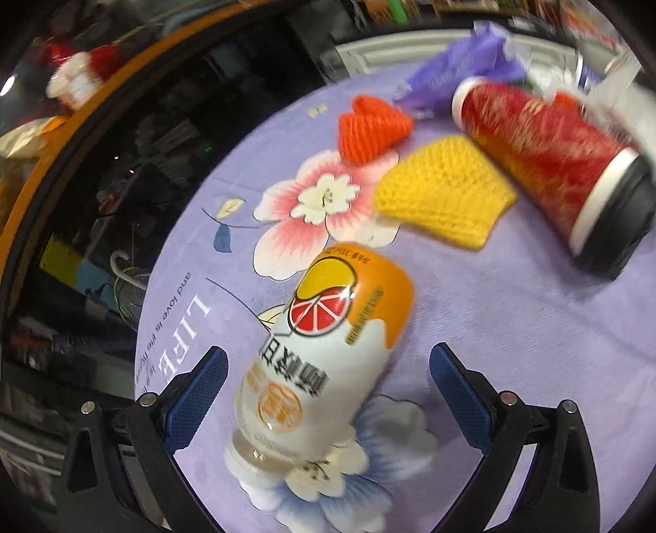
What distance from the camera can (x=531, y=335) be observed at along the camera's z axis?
0.096 meters

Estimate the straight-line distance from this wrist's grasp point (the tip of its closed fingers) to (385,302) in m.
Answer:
0.043

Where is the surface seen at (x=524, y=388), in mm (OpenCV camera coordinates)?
(97, 56, 87)

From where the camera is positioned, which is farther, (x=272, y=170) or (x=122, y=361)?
(x=122, y=361)

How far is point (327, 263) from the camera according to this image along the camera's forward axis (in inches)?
4.37

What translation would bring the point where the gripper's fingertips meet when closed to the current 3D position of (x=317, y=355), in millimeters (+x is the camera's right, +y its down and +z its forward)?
(-4, -3, -34)

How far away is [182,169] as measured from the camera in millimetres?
1623

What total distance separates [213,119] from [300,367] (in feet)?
5.384

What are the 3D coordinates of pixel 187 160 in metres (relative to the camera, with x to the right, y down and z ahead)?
(-1.068, -0.859, 1.539)

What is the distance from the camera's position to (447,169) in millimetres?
141

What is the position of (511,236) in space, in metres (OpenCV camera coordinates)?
(0.113, -0.024, 0.124)

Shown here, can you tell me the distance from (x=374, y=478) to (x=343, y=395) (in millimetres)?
57

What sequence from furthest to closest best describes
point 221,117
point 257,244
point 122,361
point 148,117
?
point 148,117 > point 221,117 > point 122,361 > point 257,244

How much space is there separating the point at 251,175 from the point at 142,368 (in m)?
0.267

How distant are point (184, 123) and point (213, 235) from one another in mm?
1590

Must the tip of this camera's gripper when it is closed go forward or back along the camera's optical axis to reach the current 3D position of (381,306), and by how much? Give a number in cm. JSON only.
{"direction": "back", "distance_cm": 2.8}

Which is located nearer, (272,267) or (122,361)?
(272,267)

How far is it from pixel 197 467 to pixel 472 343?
0.696ft

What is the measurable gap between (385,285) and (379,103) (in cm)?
18.3

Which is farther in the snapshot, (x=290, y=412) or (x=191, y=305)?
(x=191, y=305)

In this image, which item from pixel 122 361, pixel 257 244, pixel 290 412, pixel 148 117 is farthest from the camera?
pixel 148 117

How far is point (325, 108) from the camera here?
30.4 centimetres

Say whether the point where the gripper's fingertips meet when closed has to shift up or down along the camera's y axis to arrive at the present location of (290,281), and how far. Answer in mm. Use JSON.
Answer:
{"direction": "up", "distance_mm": 30}

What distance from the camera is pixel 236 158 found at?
0.339m

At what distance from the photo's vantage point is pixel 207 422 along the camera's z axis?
0.492 ft

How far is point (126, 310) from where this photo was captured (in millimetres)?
619

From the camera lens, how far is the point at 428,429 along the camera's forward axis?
0.100 metres
